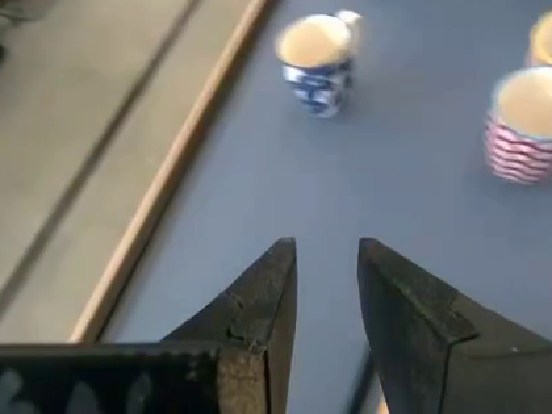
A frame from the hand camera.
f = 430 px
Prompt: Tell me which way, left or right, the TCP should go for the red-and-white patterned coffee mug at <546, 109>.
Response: right

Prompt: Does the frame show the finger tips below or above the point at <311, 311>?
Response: Above.

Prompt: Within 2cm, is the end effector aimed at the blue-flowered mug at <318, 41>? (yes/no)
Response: No.

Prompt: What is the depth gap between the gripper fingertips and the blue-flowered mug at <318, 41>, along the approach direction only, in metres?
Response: 0.436

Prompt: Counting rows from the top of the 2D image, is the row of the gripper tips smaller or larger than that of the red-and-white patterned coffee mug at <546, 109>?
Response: Larger.

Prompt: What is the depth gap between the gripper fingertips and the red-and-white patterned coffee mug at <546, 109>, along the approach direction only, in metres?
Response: 0.303

